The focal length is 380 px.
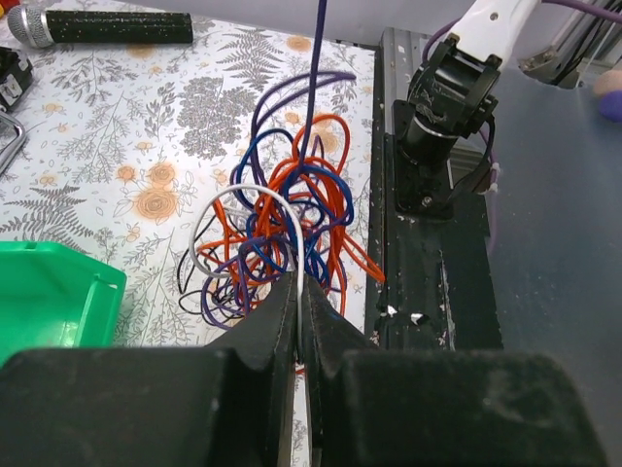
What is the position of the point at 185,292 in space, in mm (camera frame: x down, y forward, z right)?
(53, 364, -113)

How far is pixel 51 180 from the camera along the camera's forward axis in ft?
1.34

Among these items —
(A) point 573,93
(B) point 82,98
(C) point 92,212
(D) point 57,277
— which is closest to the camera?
(D) point 57,277

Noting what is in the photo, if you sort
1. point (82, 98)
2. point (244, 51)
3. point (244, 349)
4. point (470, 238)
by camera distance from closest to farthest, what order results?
point (244, 349) < point (470, 238) < point (82, 98) < point (244, 51)

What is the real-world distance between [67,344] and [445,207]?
0.41 meters

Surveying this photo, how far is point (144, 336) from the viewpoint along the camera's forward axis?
1.108 feet

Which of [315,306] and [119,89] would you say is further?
[119,89]

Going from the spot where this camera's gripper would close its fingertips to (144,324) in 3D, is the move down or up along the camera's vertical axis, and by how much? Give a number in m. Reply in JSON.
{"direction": "down", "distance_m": 0.061}

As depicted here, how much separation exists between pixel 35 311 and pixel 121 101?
285 millimetres

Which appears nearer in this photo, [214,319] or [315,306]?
[315,306]

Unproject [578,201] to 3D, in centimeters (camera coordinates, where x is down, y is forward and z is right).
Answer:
(-4.6, 49.8, 36.4)

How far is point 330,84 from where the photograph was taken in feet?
1.84

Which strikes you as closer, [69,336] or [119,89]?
[69,336]

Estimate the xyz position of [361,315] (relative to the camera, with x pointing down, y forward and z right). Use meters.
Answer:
(0.077, 0.375, 0.057)

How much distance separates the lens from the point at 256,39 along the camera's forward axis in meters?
0.59

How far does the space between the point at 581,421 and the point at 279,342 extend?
0.194 feet

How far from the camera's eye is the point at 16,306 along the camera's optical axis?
0.33m

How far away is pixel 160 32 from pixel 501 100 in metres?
0.53

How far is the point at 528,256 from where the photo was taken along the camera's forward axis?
441mm

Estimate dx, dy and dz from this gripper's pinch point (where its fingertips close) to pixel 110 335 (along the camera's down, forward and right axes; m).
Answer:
(0.061, 0.155, -0.154)

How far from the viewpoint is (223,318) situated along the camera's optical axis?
0.35 metres

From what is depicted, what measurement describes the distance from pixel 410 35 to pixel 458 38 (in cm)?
32.5

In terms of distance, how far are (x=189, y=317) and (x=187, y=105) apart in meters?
0.29

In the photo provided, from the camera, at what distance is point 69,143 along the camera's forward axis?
440 millimetres

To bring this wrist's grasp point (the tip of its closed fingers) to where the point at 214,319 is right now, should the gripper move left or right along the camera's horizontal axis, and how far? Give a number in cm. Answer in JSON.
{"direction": "left", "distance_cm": 7.8}

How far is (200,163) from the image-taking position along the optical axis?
449 mm

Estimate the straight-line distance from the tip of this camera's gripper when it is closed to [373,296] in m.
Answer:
0.26
